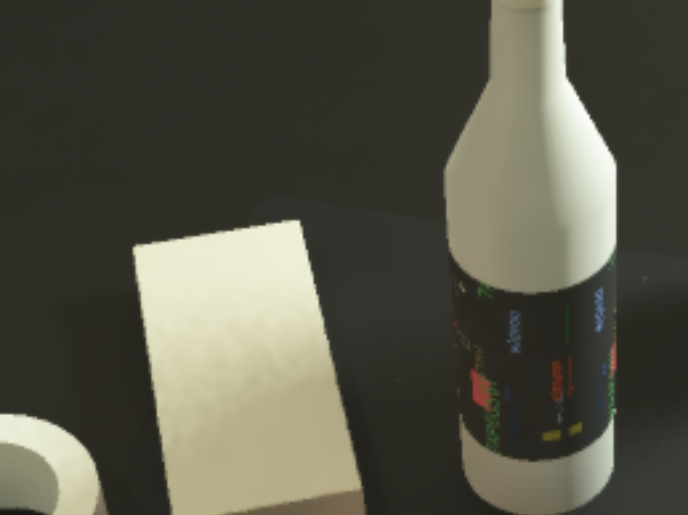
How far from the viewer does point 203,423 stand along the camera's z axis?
3.375 feet

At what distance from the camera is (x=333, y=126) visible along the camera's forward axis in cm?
124.9

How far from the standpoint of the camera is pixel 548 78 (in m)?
0.860

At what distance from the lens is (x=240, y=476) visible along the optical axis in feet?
3.281

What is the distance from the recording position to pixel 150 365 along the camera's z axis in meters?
1.063

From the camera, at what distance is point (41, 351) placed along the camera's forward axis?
112.4 centimetres

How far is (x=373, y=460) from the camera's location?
1.044m

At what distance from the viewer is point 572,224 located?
885 mm

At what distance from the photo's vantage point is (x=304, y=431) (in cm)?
101.9
